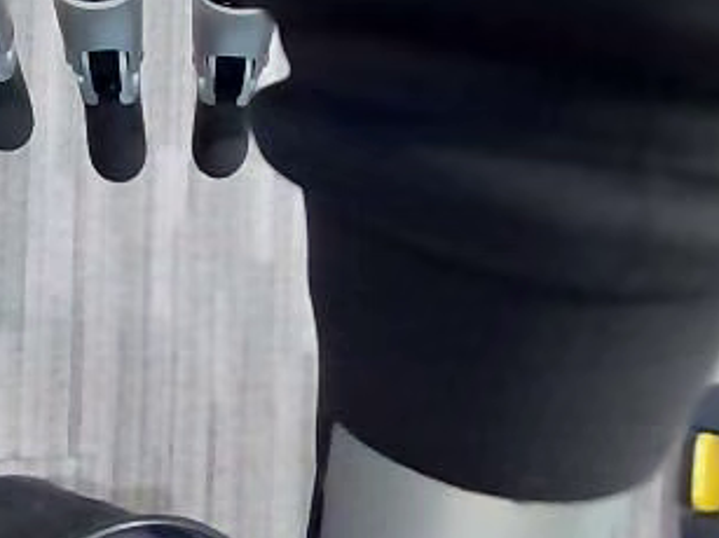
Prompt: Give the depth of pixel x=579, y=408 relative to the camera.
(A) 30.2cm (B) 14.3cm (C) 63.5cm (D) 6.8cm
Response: D

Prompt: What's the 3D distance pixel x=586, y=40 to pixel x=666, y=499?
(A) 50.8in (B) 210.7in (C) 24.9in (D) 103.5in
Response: A

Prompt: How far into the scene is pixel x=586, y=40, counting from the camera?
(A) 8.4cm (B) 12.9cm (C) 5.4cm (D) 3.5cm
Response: C

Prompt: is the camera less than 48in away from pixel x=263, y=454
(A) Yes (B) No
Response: A

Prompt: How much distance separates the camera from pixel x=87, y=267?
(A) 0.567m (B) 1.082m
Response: A

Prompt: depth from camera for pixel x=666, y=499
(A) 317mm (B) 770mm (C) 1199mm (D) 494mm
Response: C

